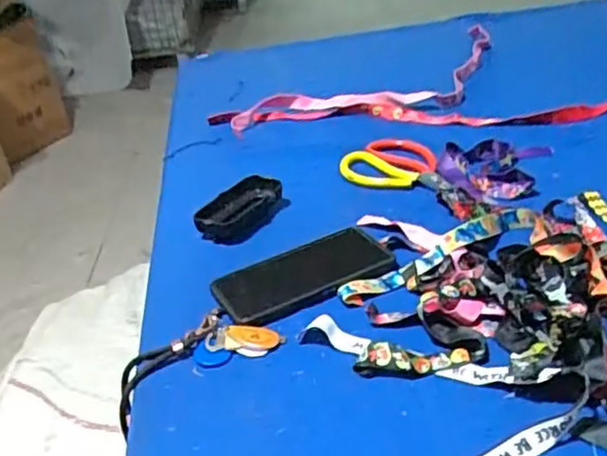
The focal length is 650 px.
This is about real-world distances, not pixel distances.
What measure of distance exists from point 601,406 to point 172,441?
0.989ft

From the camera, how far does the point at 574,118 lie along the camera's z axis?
34.20 inches

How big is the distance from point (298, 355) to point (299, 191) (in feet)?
0.980

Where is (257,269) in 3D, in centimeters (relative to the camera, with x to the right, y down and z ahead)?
(-4.4, 3.9, 61.5)

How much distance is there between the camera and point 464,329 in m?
0.517

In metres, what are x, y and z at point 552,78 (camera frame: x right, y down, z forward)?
(0.465, -0.276, 1.245)

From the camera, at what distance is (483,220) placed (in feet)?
2.078

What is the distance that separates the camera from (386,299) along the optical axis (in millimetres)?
571

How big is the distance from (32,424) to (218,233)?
25.12 inches

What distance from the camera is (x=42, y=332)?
1.317 m

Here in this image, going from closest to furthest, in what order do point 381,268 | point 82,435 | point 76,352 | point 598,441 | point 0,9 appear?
point 598,441, point 381,268, point 82,435, point 76,352, point 0,9

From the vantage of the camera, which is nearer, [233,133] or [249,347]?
[249,347]

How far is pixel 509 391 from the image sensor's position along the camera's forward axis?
18.31 inches

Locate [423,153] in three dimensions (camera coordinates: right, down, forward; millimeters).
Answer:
(146, -89, 805)

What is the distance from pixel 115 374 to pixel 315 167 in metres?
0.561

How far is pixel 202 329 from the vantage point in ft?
1.786

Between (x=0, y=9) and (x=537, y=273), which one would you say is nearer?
(x=537, y=273)

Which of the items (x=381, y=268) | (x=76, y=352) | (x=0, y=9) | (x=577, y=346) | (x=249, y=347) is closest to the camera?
(x=577, y=346)

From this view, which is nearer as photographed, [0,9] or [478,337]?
[478,337]

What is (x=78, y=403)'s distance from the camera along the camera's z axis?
1092mm

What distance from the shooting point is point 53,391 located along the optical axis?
3.703ft

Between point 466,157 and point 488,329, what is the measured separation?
303mm

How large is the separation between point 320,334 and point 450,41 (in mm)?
936
